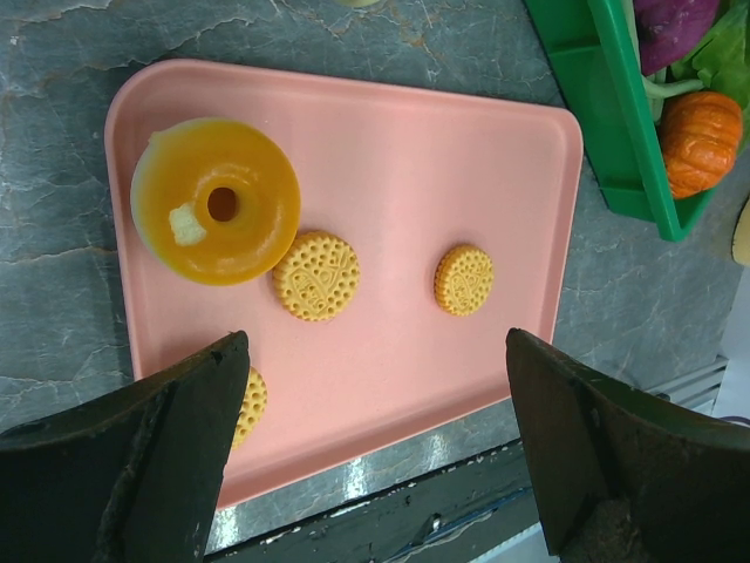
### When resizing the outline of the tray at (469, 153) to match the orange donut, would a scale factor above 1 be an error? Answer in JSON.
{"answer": "yes"}

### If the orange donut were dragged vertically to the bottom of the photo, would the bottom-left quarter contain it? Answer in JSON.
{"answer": "yes"}

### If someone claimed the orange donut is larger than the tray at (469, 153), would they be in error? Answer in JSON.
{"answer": "yes"}

